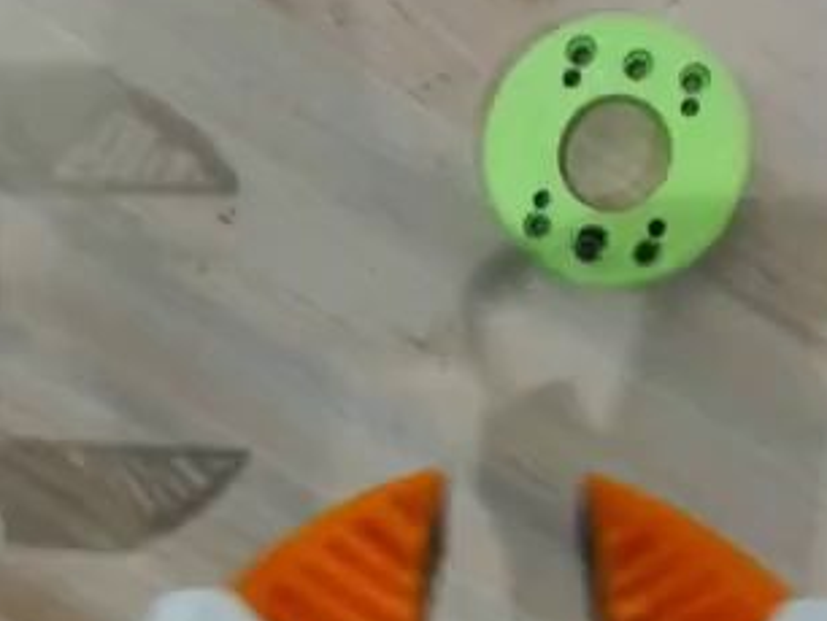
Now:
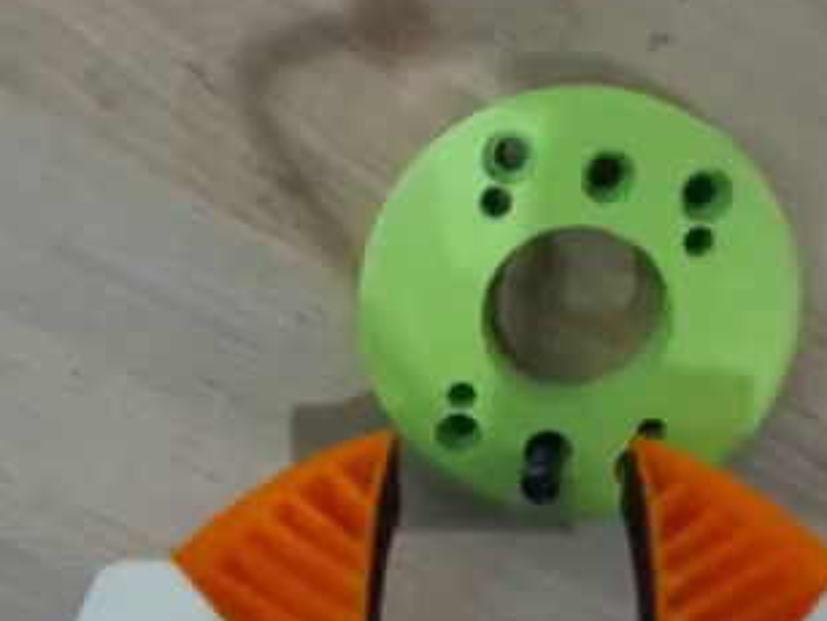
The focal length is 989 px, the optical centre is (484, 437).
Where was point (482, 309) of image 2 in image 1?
[558, 146]
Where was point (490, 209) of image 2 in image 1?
[567, 82]
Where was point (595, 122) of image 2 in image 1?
[631, 33]
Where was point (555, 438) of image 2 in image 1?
[598, 230]
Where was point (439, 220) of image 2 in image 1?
[534, 90]
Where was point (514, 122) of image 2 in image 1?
[584, 30]
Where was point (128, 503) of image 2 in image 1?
[314, 284]
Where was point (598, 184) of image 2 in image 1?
[632, 69]
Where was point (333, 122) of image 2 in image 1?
[474, 41]
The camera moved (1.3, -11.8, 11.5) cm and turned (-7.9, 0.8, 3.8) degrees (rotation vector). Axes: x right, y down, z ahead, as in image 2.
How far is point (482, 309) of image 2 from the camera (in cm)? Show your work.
Same point in image 1: (558, 146)
Lens distortion: small
Without the rotation = (558, 146) rotated by (7.9, -0.8, -3.8) degrees = (523, -13)
Parallax in y = -13 − 309 = -322 px
Pixels from centre = -13 − 437 = -450 px
Depth = (focal length × move down − pixels from centre × move ahead) / parallax = (989 × (-11.8) − (-450) × 11.5) / (-322) = (-11670.2 − (-5175)) / (-322) = -6495.2 / (-322) = 20.2 cm
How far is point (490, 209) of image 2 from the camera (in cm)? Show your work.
Same point in image 1: (567, 82)
Lens distortion: small
Without the rotation = (567, 82) rotated by (7.9, -0.8, -3.8) degrees = (528, -85)
Parallax in y = -85 − 209 = -294 px
Pixels from centre = -85 − 437 = -522 px
Depth = (focal length × move down − pixels from centre × move ahead) / parallax = (989 × (-11.8) − (-522) × 11.5) / (-294) = (-11670.2 − (-6003)) / (-294) = -5667.2 / (-294) = 19.3 cm
